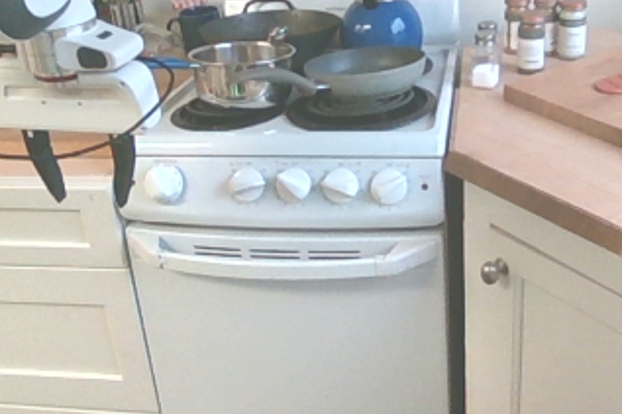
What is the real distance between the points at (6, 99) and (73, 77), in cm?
9.9
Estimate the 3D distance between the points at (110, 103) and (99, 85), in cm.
2.3
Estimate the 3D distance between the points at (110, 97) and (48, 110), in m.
0.084
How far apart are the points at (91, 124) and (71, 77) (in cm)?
5.8
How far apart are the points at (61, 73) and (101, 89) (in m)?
0.044
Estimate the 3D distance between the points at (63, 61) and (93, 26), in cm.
5.2
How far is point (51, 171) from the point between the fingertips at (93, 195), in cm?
5.5
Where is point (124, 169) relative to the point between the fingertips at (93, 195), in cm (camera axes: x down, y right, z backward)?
-3.3, 4.8, 3.6
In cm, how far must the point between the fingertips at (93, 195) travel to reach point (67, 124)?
10.2
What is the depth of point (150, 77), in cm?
84.9
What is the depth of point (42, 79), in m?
0.831
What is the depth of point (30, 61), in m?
0.809
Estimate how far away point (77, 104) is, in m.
0.848
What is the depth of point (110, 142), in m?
0.866
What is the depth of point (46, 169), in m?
0.907
